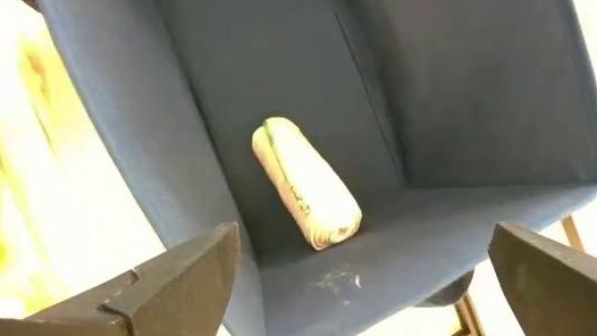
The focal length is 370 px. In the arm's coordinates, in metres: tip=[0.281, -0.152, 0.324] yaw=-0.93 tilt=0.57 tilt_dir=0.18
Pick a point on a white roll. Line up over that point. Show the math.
White roll: at (305, 186)
Spot straight below the gripper: (268, 236)
Gap right in the image: about 0.020 m
Gap up in the image: about 0.044 m
Image right, in the arm's axes = (cos(yaw), sin(yaw)) = (cos(-0.93), sin(-0.93)) = (0.598, -0.802)
Image up, in the arm's axes = (-sin(yaw), cos(yaw)) = (0.802, 0.598)
Move = gap right * image right + gap up * image up = 0.020 * (0.598, -0.802) + 0.044 * (0.802, 0.598) = (0.047, 0.010) m
Goal = tip + move = (0.281, -0.152) + (0.047, 0.010) = (0.328, -0.142) m
Length of the move = sqrt(0.047^2 + 0.010^2) = 0.048 m
Lined up to begin with (within 0.02 m)? 0.048 >= 0.02, so no
